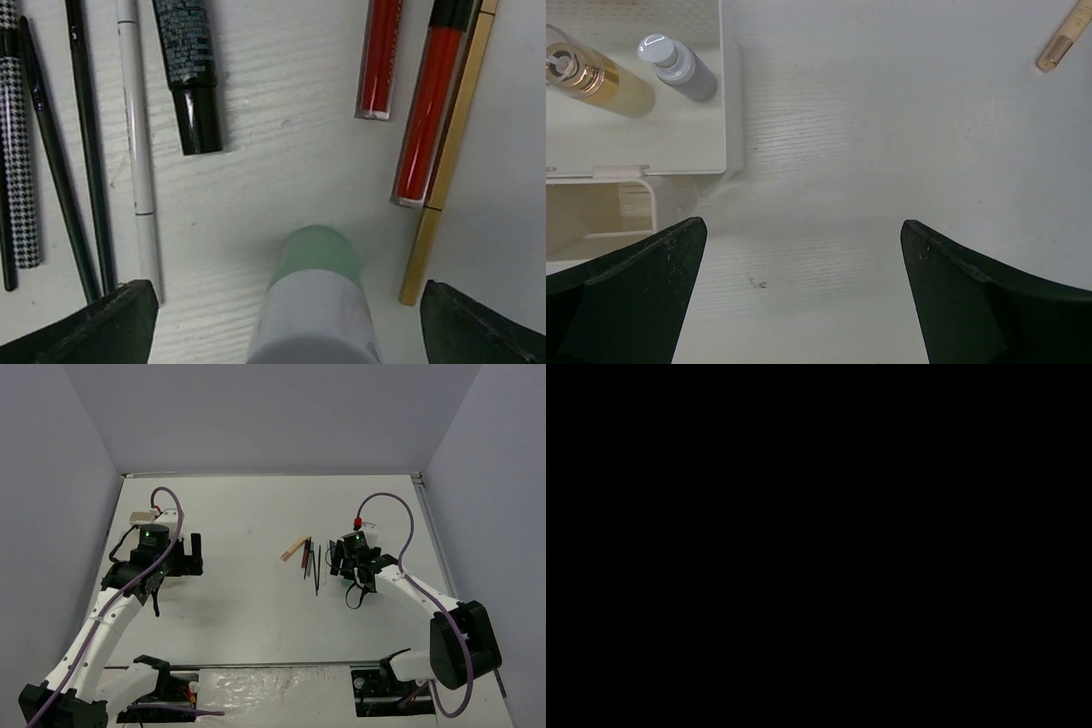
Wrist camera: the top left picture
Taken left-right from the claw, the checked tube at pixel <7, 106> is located one hundred eight millimetres to the left.
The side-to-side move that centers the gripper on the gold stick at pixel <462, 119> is sixty-five millimetres to the right.
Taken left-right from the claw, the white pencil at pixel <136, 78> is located fifty-eight millimetres to the left.
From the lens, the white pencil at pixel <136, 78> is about two hundred millimetres away.
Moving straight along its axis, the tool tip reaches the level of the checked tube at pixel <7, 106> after eighty-two millimetres.
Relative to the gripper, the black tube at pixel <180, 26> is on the left.
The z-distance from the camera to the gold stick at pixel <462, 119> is one hundred ninety-one millimetres.
